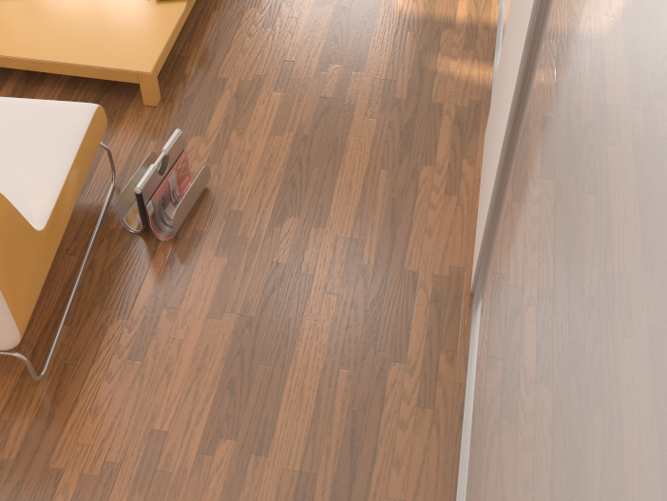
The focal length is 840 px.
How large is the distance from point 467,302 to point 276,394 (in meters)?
0.63

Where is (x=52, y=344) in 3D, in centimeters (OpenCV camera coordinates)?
(-78, 26, 231)

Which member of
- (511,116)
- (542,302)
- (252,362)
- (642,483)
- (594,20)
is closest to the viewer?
(642,483)

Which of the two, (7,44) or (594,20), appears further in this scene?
(7,44)

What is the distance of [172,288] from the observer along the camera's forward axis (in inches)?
97.2

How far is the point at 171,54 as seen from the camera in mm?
3217

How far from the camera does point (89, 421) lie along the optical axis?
7.14 ft

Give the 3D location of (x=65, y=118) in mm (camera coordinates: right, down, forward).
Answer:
(-776, -382, 2426)

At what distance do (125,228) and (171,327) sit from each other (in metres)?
0.42

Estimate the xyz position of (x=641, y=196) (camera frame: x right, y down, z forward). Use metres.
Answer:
(0.25, -0.04, 0.69)

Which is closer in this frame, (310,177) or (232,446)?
(232,446)

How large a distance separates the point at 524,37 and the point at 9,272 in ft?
4.21

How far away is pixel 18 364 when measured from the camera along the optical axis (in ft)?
7.50

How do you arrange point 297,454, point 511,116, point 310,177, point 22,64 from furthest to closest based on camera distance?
point 22,64 > point 310,177 > point 297,454 > point 511,116

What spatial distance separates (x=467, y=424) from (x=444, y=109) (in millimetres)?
1295

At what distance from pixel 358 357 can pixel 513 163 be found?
2.39 ft

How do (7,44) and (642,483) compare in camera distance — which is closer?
(642,483)

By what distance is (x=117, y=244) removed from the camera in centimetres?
258

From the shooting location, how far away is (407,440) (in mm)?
2151

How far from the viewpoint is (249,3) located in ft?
11.3

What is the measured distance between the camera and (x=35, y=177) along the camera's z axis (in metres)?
2.26

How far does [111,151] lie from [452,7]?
1522mm

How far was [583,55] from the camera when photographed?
110 centimetres
